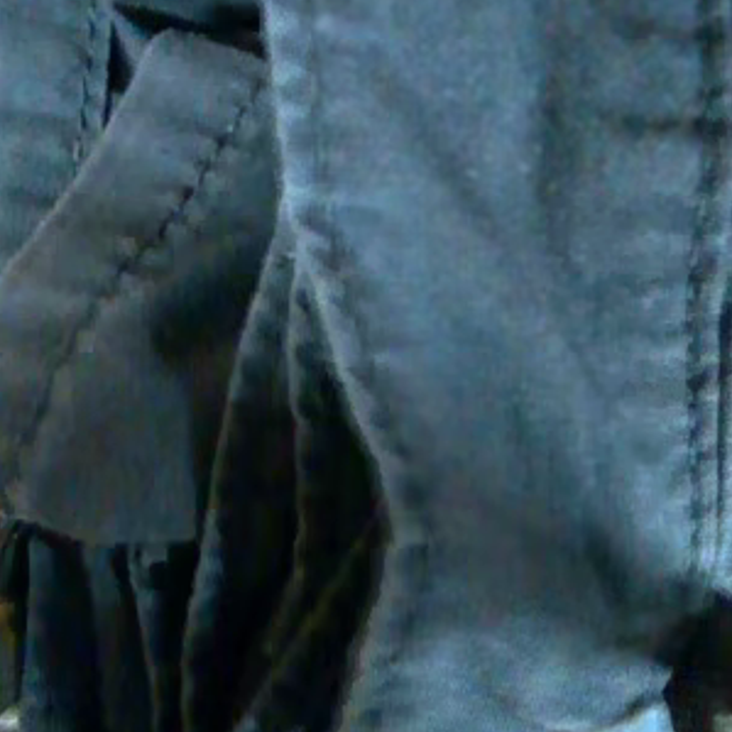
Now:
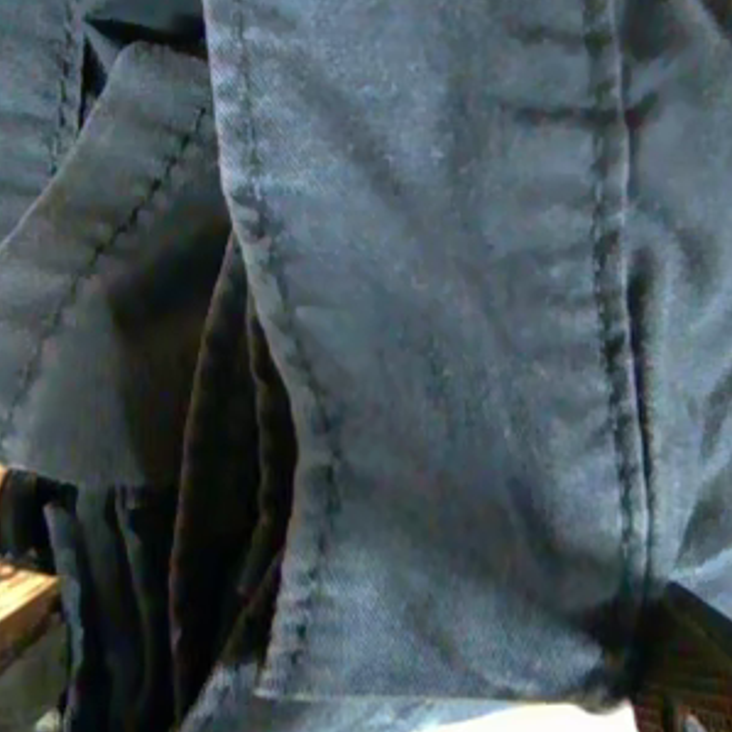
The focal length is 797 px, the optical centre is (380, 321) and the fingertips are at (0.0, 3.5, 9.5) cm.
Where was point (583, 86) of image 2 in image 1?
[693, 92]
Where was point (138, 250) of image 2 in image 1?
[166, 268]
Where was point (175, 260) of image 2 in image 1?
[206, 278]
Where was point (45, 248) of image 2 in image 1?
[60, 265]
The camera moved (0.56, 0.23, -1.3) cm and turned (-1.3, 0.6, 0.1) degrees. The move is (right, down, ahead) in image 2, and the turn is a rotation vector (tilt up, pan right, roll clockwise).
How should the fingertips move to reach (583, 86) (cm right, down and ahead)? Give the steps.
In image 1: (693, 92)
Lens distortion: small
Corrected for the turn = (693, 92) rotated by (1.3, -0.6, -0.1) degrees = (685, 73)
Disparity in x = 685 - 583 = 102 px
Pixels from centre = 685 - 380 = 305 px
Depth = (focal length * move right - pixels from centre * move ahead) / disparity = (797 * 0.56 - 305 * (-1.3)) / 102 = (446.32 - (-396.5)) / 102 = 842.82 / 102 = 8.3 cm
Right of the camera = (x - centre x) * depth / focal length = (583 - 380) * 8.3 / 797 = 2.1 cm
Down from the camera = (y - centre y) * depth / focal length = (86 - 321) * 8.3 / 797 = -2.4 cm
Offset = (right, down, depth) - fingertips = (2.1, -2.4, 8.3) - (0.0, 3.5, 9.5) = (2.1, -5.9, -1.2) cm
Between the fingers? no
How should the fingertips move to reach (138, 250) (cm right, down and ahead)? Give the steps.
In image 1: (166, 268)
Lens distortion: small
Corrected for the turn = (166, 268) rotated by (1.3, -0.6, -0.1) degrees = (157, 250)
Disparity in x = 157 - 138 = 19 px
Pixels from centre = 157 - 380 = -223 px
Depth = (focal length * move right - pixels from centre * move ahead) / disparity = (797 * 0.56 - (-223) * (-1.3)) / 19 = (446.32 - 289.9) / 19 = 156.42 / 19 = 8.2 cm
Right of the camera = (x - centre x) * depth / focal length = (138 - 380) * 8.2 / 797 = -2.5 cm
Down from the camera = (y - centre y) * depth / focal length = (250 - 321) * 8.2 / 797 = -0.7 cm
Offset = (right, down, depth) - fingertips = (-2.5, -0.7, 8.2) - (0.0, 3.5, 9.5) = (-2.5, -4.2, -1.3) cm
Between the fingers? no
